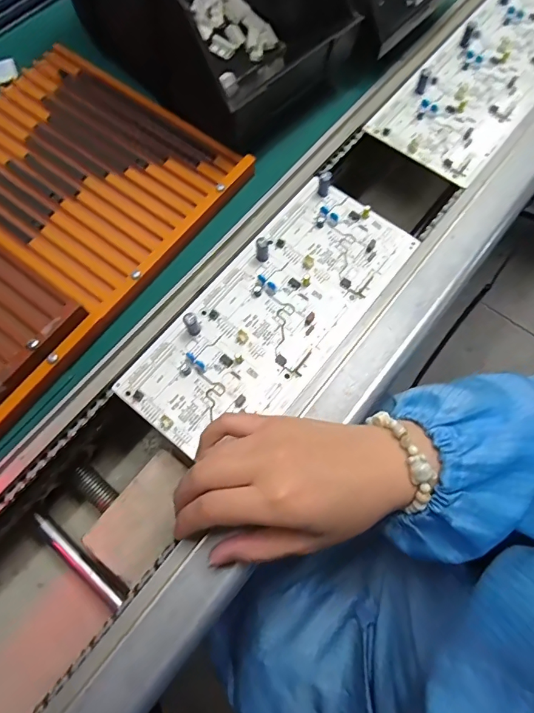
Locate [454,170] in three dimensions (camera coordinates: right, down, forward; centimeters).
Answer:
(17.0, -16.8, 39.4)

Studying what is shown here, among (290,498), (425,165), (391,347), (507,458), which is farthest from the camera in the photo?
(425,165)

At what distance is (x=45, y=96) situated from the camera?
1.299 ft

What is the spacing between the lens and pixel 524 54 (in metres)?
0.45

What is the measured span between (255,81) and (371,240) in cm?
20.8

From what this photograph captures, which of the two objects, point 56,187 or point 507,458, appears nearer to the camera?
point 507,458

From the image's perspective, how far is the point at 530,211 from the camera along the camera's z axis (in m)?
1.13

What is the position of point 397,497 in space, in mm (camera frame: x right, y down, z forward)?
(77, 83, 257)

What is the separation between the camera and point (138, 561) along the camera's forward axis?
1.070 ft

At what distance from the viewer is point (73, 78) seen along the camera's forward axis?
1.308 feet

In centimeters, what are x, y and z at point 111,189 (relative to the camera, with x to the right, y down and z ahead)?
(-12.9, -13.9, 36.3)

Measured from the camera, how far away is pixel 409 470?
0.861ft

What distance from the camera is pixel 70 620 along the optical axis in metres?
0.37

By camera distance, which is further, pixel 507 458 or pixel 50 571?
pixel 50 571

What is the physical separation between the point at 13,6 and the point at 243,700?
2.276 feet

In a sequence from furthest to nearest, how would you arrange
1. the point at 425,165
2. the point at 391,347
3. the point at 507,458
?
the point at 425,165, the point at 391,347, the point at 507,458

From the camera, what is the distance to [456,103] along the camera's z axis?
42.7 cm

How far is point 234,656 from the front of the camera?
1.439 ft

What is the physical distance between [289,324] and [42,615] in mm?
316

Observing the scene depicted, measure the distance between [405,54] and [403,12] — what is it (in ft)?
0.13

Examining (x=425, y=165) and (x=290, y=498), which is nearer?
(x=290, y=498)

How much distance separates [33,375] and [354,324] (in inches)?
9.14

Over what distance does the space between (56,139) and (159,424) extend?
0.875 ft
